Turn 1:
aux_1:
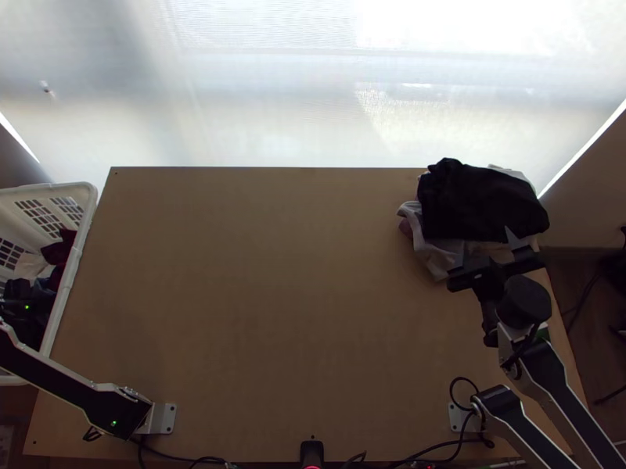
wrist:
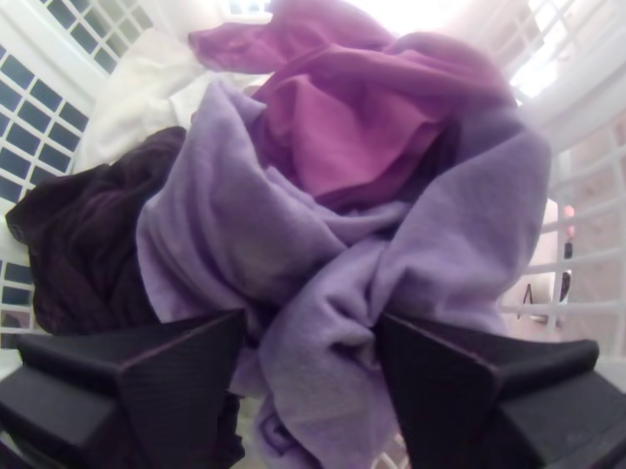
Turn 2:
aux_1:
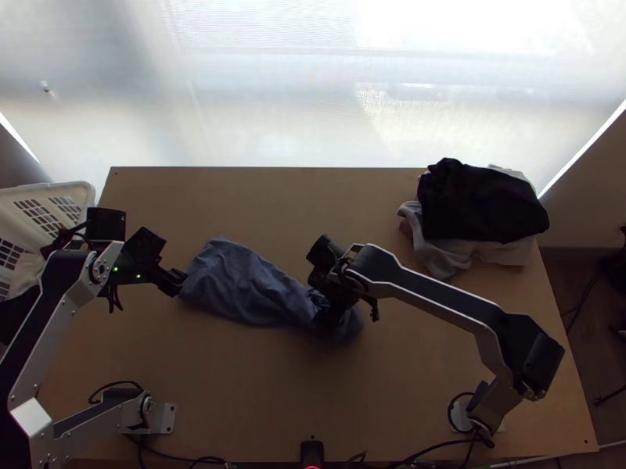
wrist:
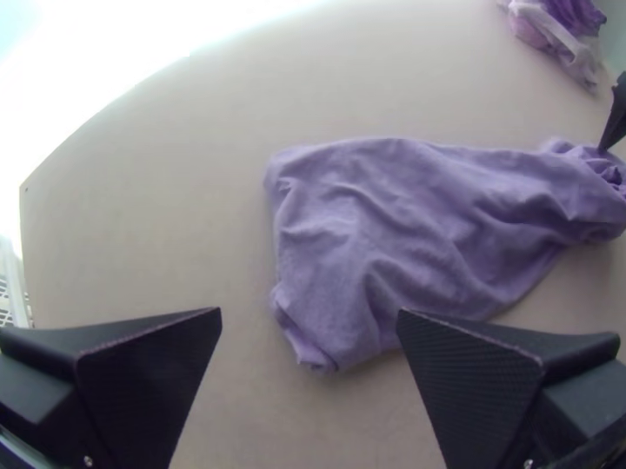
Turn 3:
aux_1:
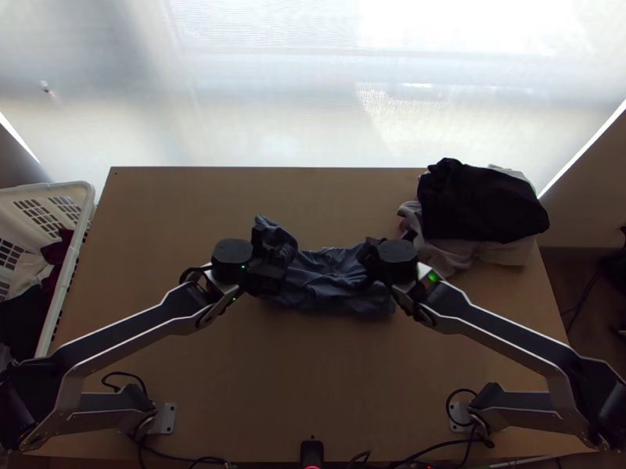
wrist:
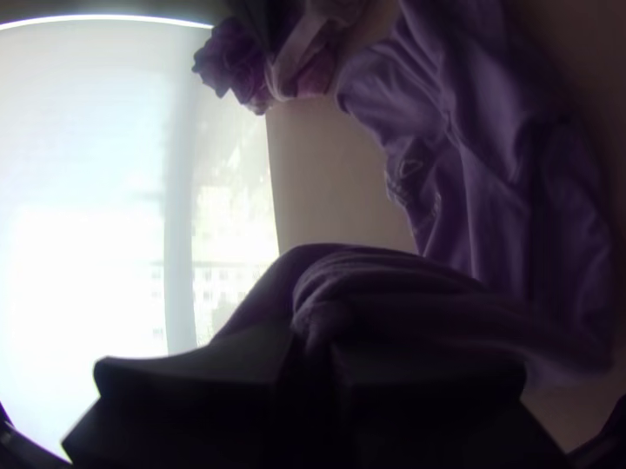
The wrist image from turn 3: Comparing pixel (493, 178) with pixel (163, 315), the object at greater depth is pixel (163, 315).
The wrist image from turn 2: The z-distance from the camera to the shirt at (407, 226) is 23 cm.
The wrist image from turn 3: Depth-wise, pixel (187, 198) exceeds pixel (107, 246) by 11 cm.
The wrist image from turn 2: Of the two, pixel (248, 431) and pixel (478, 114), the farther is pixel (478, 114).
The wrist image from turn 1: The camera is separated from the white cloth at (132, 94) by 20 cm.
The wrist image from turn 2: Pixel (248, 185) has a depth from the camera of 27 cm.
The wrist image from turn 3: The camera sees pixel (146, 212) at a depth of 58 cm.
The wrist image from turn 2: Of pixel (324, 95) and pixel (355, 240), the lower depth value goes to pixel (355, 240).
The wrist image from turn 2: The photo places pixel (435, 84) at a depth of 31 cm.
